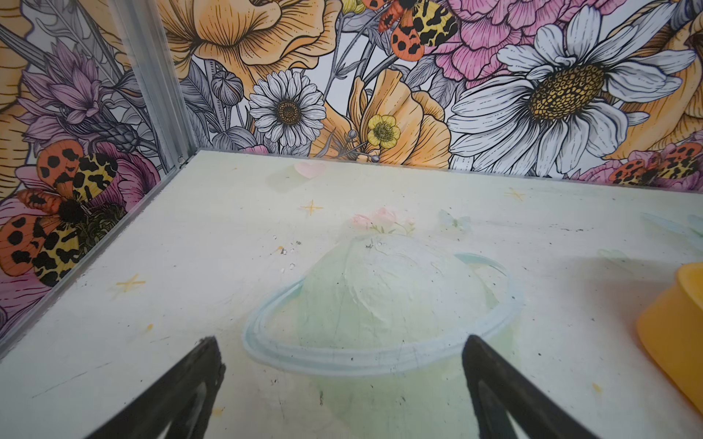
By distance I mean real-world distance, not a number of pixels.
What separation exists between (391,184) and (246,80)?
279 mm

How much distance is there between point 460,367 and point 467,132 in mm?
365

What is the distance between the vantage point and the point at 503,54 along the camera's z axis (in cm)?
36.5

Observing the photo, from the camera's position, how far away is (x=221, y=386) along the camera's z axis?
174 mm

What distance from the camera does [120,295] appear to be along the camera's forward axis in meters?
0.217

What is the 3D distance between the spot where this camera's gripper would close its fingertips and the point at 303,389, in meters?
0.111

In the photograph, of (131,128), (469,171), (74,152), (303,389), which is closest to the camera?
(303,389)

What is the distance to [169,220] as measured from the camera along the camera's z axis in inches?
11.43

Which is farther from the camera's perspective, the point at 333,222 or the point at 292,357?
the point at 333,222

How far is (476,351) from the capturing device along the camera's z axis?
0.087 metres

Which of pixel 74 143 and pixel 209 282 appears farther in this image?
pixel 74 143

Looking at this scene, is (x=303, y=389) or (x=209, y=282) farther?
(x=209, y=282)

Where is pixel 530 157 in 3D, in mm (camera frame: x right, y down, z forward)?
(348, -95, 459)

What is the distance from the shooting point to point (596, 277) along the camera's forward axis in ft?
0.919

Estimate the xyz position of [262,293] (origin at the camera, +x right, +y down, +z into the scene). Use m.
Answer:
(-0.076, 0.071, 0.230)

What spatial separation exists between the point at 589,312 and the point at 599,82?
13.76 inches

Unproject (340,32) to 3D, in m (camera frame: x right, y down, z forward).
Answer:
(-0.005, -0.243, 0.355)

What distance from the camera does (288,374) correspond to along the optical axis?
18.3 centimetres

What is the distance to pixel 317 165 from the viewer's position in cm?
41.4

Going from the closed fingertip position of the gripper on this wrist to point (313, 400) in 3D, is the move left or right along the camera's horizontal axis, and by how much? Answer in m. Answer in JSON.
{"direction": "left", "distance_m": 0.021}

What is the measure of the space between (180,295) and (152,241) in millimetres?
82

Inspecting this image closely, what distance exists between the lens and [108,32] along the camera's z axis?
0.304 m

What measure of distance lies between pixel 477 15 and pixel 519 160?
0.824ft

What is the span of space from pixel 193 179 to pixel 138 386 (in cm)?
25.4

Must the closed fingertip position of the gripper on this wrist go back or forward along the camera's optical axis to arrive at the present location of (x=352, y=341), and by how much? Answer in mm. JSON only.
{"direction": "forward", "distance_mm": 110}

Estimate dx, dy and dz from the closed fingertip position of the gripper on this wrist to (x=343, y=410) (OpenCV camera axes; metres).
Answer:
(0.000, 0.077, 0.075)

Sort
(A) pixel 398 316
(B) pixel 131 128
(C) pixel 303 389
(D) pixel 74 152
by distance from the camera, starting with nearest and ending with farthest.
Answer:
(C) pixel 303 389
(A) pixel 398 316
(D) pixel 74 152
(B) pixel 131 128
